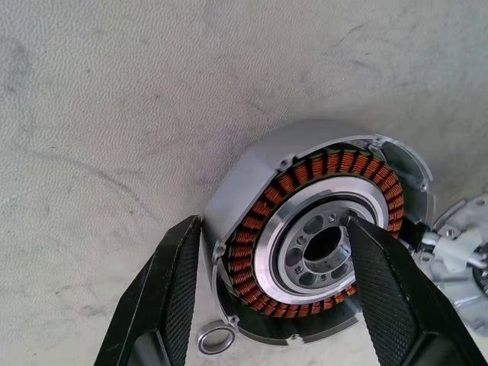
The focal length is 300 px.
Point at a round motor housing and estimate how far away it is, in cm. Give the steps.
Position in the image: (280, 266)
Edge pixels: (233, 326), (376, 134)
Apparent size = sqrt((376 - 233)^2 + (326 - 134)^2) = 239 px
Real size: about 8.5 cm
Depth = focal length * real size / apparent size = 300 * 8.5 / 239 = 10.7 cm
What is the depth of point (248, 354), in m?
0.163
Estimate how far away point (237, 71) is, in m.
0.101
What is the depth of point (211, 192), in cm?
11.5
